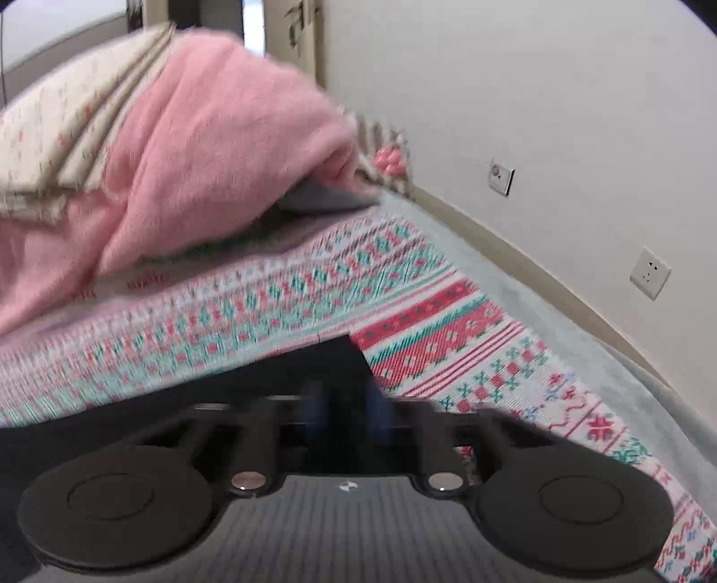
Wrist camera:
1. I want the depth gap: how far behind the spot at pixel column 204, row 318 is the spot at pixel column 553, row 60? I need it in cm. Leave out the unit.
27.7
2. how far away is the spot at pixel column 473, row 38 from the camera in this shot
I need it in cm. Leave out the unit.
62.1
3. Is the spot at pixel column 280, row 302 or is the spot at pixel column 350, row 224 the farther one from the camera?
spot at pixel column 350, row 224
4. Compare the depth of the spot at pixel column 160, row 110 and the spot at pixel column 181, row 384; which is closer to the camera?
spot at pixel column 181, row 384
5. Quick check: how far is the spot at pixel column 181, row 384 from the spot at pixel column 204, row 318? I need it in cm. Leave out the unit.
4.9
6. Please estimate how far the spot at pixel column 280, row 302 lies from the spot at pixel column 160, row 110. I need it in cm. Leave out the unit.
18.1
